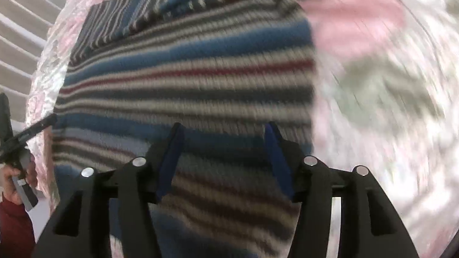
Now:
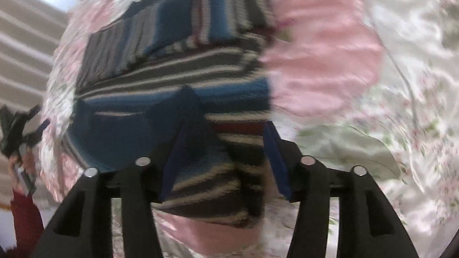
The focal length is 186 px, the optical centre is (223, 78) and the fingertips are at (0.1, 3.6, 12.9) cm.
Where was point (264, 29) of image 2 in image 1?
out of view
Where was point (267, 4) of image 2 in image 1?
out of view
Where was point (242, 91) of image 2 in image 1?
[281, 32]
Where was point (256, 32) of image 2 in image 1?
out of view
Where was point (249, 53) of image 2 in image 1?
out of view
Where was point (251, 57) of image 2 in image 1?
[290, 2]
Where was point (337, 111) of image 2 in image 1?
[374, 50]
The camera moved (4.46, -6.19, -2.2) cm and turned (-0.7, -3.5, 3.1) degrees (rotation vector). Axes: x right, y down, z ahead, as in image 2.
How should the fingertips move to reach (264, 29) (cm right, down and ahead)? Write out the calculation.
Same point in image 1: out of view, so can't triangulate
Estimated depth: about 18.7 cm
Right of the camera: about 4.2 cm
Down from the camera: about -5.1 cm
From the fingertips = (right, down, depth) - fingertips = (4.2, -5.1, 18.7) - (0.1, 3.6, 12.9) = (4.1, -8.7, 5.8) cm
Between the fingers? no
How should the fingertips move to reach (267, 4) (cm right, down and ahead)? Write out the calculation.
Same point in image 1: out of view, so can't triangulate
Estimated depth: about 19.5 cm
Right of the camera: about 4.9 cm
Down from the camera: about -8.3 cm
From the fingertips = (right, down, depth) - fingertips = (4.9, -8.3, 19.5) - (0.1, 3.6, 12.9) = (4.8, -11.9, 6.6) cm
Between the fingers? no
